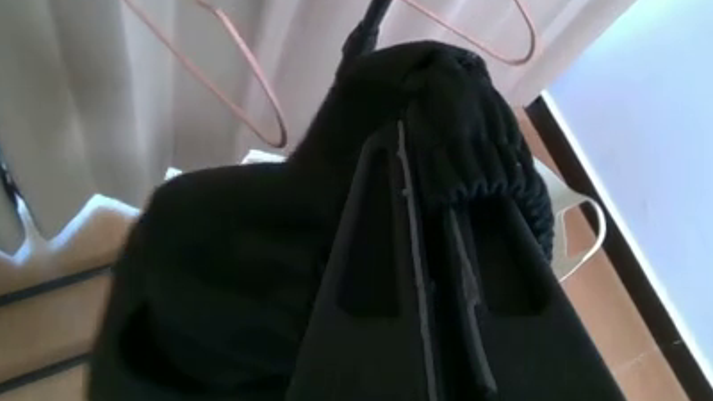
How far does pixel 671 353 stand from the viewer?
5.305 feet

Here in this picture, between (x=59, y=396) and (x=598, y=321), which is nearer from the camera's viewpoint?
(x=59, y=396)

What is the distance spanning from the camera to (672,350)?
63.35 inches

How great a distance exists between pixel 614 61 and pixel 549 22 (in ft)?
0.861

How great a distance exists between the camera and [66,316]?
4.099 feet

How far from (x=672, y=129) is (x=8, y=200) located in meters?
1.480

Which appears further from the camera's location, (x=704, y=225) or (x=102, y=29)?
(x=704, y=225)

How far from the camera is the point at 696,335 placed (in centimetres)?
154.3

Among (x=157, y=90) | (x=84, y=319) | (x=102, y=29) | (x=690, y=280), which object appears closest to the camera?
(x=102, y=29)

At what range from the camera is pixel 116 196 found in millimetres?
1303

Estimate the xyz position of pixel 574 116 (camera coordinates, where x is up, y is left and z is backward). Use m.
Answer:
(0.250, -0.648, -1.702)

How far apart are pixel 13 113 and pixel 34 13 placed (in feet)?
0.618

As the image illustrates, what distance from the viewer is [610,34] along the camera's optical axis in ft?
4.978

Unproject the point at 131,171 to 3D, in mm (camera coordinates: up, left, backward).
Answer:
(59, 446, -1180)

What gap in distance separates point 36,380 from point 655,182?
150.8 centimetres

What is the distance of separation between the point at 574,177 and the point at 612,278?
317 mm

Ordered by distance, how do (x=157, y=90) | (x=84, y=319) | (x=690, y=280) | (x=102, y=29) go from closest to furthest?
(x=102, y=29) → (x=157, y=90) → (x=84, y=319) → (x=690, y=280)

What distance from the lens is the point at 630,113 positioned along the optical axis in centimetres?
152.9

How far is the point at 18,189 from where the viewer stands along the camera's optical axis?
3.429ft

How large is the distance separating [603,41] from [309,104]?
33.19 inches

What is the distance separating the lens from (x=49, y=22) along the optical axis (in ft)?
2.557

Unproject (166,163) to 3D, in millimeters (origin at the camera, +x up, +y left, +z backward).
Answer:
(86, 420, -1316)
